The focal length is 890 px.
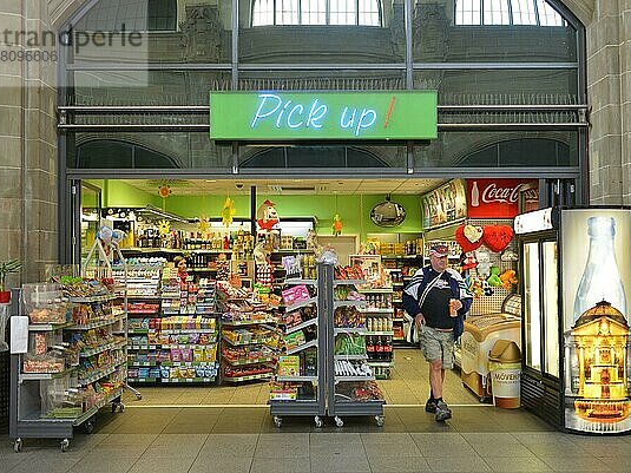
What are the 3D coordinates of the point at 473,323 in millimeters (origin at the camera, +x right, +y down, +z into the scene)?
(1880, 1038, 10552)

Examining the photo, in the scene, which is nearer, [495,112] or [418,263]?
[495,112]

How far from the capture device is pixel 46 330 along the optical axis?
7.56 meters

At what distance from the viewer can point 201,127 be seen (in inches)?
374

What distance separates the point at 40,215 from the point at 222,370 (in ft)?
10.9

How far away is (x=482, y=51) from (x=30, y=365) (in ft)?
18.7

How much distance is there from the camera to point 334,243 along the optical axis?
1800 centimetres

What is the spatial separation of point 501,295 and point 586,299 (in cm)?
381

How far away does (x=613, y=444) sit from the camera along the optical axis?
7.52 meters

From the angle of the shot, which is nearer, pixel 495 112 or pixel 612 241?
pixel 612 241

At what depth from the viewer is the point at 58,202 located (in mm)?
9536

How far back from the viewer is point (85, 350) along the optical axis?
8.08 meters

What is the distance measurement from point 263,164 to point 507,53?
294cm

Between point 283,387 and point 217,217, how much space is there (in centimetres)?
922

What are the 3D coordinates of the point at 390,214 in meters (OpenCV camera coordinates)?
(1.47, -0.43, 17.24)

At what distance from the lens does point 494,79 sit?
9.68 metres

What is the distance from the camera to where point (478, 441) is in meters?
7.67

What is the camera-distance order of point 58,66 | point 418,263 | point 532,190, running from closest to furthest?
point 58,66 < point 532,190 < point 418,263

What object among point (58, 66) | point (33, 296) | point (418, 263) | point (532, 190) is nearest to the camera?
point (33, 296)

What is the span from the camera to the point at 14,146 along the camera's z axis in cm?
883

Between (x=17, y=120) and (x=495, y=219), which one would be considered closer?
(x=17, y=120)

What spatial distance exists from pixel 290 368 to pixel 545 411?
2459mm

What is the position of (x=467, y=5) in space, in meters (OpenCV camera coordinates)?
(1.68, -2.56, 9.81)
